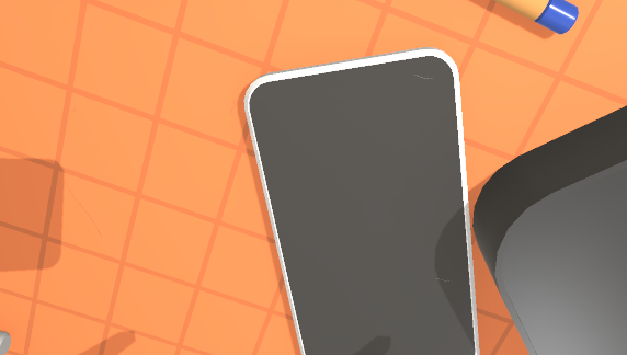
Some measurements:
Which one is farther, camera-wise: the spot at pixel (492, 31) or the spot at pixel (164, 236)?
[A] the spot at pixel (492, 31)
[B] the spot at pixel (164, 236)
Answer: [B]
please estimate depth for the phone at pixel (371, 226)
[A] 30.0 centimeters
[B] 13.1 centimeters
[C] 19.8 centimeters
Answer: [C]
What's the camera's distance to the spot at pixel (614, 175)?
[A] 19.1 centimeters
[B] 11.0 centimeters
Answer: [A]
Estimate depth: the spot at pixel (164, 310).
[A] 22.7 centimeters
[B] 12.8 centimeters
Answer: [A]
